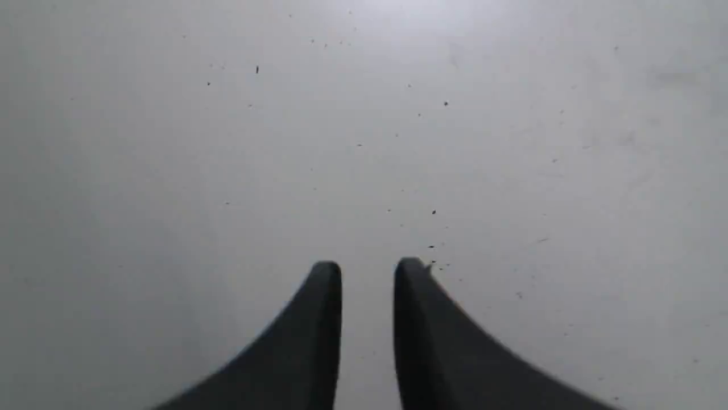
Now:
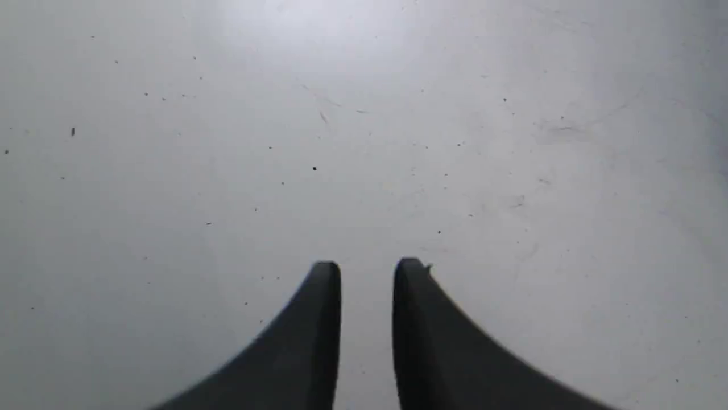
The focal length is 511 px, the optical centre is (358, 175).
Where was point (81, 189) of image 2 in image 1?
[262, 118]
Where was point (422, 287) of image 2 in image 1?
on the gripper
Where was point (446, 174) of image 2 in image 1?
[559, 113]
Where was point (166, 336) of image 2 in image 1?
[325, 234]
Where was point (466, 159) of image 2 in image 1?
[578, 100]
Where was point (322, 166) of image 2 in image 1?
[451, 104]
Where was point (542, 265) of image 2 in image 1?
[646, 194]
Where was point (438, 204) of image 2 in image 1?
[552, 138]
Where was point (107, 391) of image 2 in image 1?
[280, 274]
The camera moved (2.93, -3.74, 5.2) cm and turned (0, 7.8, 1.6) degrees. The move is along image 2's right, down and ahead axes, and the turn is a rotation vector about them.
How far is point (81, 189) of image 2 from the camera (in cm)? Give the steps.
In image 1: (262, 118)
Lens distortion: small
Corrected for the turn = (262, 118) rotated by (0, -7.8, -1.6) degrees = (186, 120)
Disparity in x = 186 - 81 = 105 px
Pixels from centre = 186 - 358 = -172 px
Depth = (focal length * move right - pixels from centre * move ahead) / disparity = (511 * 2.93 - (-172) * 5.2) / 105 = (1497.23 - (-894.4)) / 105 = 2391.63 / 105 = 22.8 cm
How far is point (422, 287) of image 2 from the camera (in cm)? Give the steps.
In image 1: it moves with the camera, so can't triangulate
Estimated depth: about 10.1 cm
